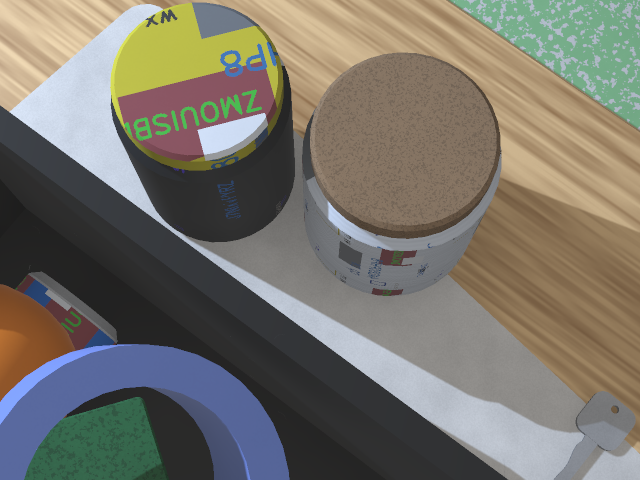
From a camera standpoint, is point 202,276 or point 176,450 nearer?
point 202,276

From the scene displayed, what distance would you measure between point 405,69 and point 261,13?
158 mm

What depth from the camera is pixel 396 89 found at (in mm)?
448

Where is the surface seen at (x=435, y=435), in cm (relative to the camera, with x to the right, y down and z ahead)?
(3.8, 6.5, 35.4)

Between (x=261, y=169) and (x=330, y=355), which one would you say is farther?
(x=261, y=169)

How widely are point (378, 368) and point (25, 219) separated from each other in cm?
19.6

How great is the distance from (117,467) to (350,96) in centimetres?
17.7

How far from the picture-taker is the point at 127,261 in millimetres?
442

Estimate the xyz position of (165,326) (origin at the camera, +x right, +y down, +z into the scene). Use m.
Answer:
(-0.077, 0.043, 0.533)

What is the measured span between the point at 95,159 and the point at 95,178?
0.187m

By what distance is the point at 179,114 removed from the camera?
0.438m

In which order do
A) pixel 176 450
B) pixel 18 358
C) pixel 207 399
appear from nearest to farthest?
pixel 207 399 < pixel 18 358 < pixel 176 450

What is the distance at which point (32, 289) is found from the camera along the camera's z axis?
48.7 cm

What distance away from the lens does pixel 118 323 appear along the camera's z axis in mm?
533

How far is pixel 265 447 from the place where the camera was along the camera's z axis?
0.362 m

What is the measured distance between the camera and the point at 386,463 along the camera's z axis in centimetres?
44.8

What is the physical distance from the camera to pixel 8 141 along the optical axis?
0.381 meters
